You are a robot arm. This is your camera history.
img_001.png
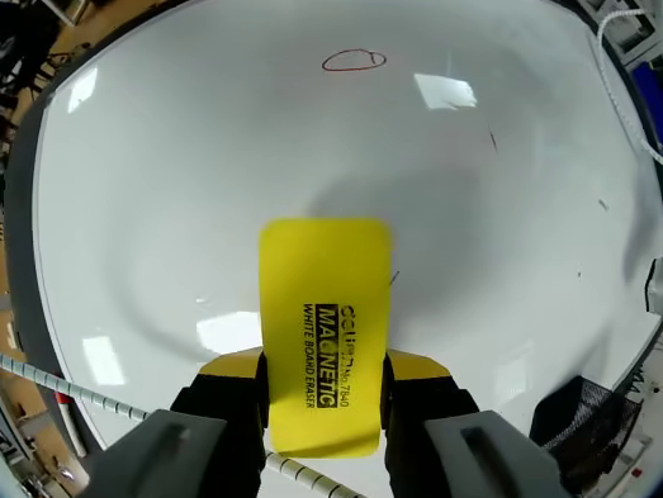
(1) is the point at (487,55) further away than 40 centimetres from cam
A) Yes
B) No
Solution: B
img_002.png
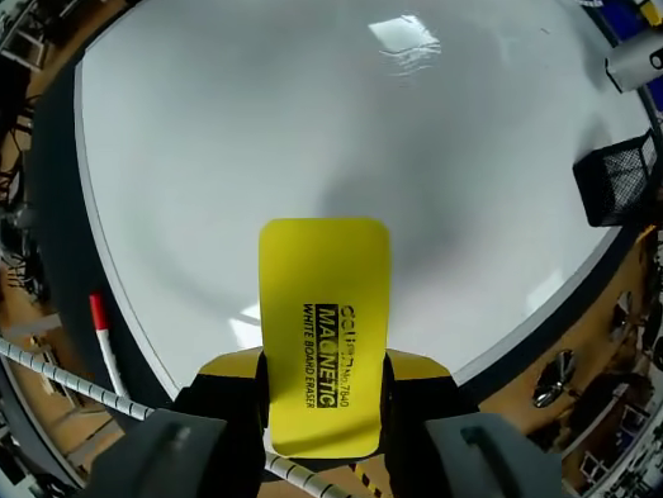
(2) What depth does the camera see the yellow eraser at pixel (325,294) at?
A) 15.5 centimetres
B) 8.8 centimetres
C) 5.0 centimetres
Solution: B
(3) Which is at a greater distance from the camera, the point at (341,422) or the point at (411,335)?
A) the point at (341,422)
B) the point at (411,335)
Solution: B
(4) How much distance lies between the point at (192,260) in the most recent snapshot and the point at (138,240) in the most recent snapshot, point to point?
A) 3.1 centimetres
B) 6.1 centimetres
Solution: B
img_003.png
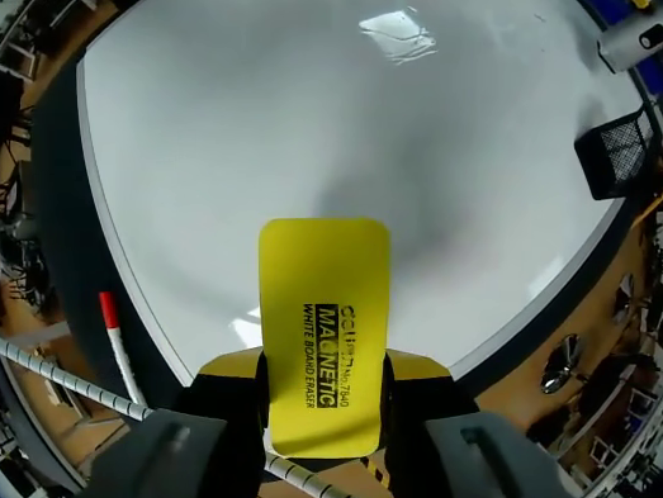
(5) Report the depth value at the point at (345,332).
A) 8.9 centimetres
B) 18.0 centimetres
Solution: A
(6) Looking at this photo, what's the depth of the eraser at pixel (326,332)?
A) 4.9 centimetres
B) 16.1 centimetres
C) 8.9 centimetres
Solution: C
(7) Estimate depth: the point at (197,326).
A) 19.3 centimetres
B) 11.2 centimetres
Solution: A
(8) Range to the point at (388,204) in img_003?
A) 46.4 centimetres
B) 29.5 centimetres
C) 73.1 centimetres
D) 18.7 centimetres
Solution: D
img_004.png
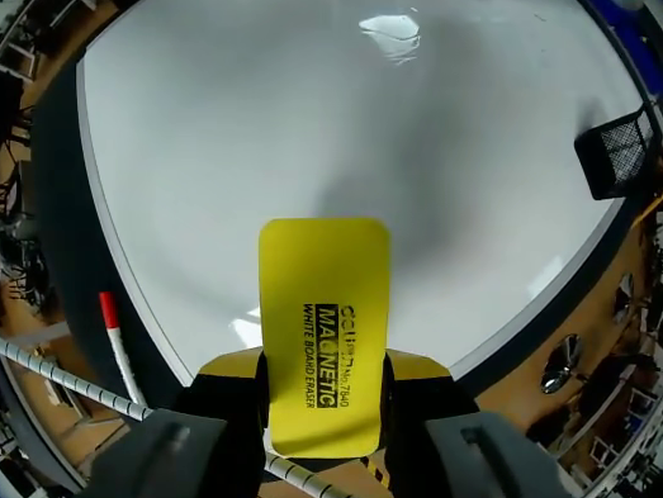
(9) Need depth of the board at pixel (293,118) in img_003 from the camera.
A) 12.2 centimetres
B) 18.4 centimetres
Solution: B
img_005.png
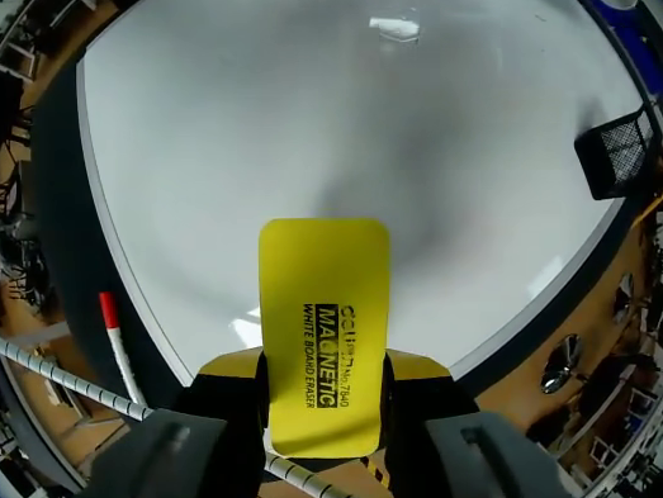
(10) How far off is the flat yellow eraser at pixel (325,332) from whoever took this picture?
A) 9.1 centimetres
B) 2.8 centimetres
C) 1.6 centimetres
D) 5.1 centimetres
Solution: A
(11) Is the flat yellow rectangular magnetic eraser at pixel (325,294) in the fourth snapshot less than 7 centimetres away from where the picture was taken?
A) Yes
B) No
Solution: B
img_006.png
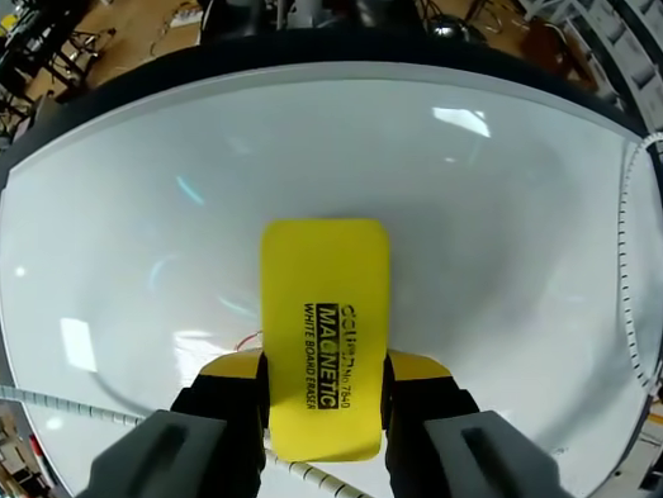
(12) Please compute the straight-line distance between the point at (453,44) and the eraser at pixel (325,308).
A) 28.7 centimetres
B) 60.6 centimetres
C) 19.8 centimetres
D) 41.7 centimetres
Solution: C
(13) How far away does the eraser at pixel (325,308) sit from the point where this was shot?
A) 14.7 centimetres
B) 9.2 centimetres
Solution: B
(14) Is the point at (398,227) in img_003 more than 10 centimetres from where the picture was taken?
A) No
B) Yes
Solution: B
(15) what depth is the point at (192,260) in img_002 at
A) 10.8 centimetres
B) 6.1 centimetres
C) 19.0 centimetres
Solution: C
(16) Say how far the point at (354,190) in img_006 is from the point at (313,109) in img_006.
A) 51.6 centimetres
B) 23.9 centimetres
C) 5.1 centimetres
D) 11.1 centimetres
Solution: C
